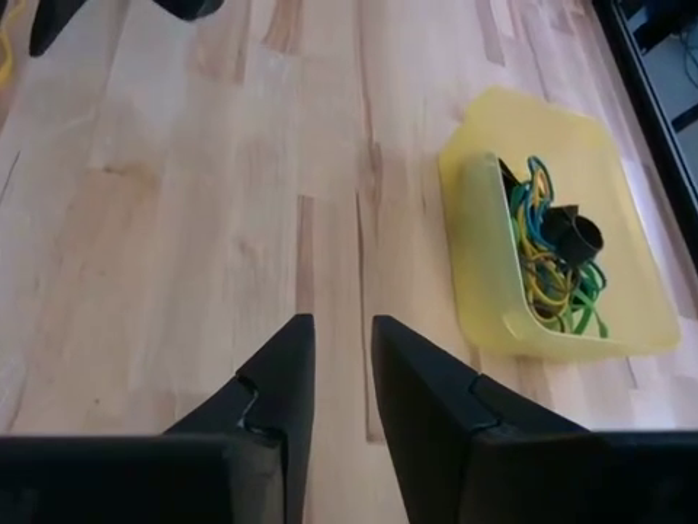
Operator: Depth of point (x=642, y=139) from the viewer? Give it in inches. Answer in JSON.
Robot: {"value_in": 21.5}
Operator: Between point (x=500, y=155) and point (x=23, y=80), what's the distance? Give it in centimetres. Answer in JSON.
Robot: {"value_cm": 34.1}
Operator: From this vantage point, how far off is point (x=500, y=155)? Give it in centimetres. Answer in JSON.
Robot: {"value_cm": 39.1}
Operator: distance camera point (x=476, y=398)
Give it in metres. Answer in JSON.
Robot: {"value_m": 0.070}
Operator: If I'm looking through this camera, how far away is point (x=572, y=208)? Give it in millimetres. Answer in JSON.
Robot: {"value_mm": 380}
